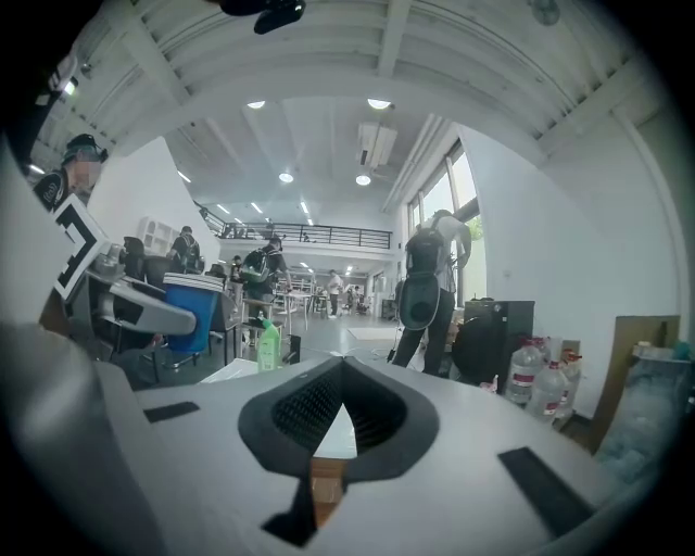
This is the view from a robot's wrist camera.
Prompt: How far away from the viewer does the spot at (396,174) sit?
Response: 5.28m

Prompt: What's the depth to the spot at (450,172)?
Response: 3.16m

Prompt: Depth reading at the spot at (214,198)?
Response: 6.51m

Prompt: Find the distance between the spot at (301,210) and the camera.
Response: 6.89m

Prompt: Need to know the nearer one: the spot at (493,252) or the spot at (424,217).
Response: the spot at (493,252)

